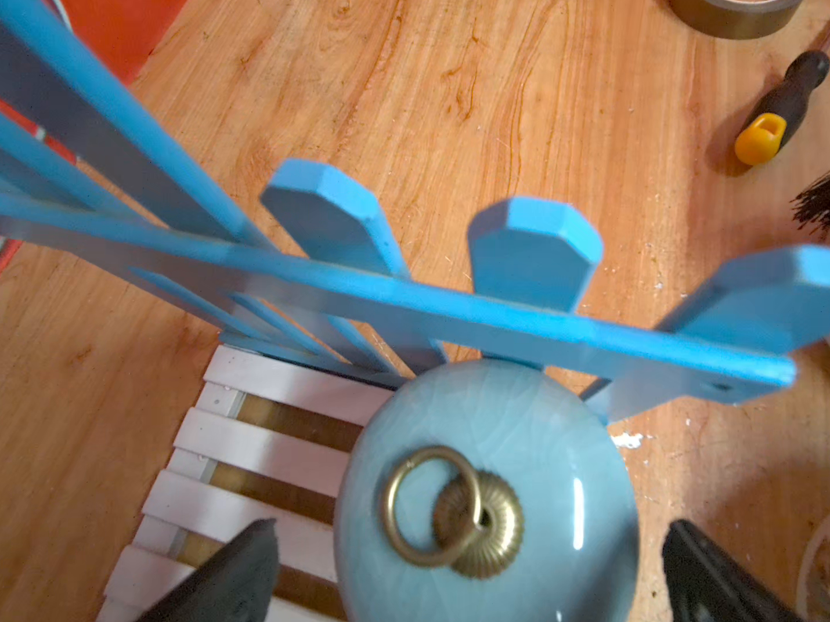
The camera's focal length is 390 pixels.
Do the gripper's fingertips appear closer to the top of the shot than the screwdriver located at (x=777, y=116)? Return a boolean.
False.

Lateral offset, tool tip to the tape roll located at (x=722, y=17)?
19.7 cm to the right or so.

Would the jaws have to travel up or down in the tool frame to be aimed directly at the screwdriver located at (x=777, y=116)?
It's up.

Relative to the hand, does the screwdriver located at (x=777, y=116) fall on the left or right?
Should be right.

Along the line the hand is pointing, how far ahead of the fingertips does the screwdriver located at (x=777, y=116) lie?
20.4 cm along the approach axis.

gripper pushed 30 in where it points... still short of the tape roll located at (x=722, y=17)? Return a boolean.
false

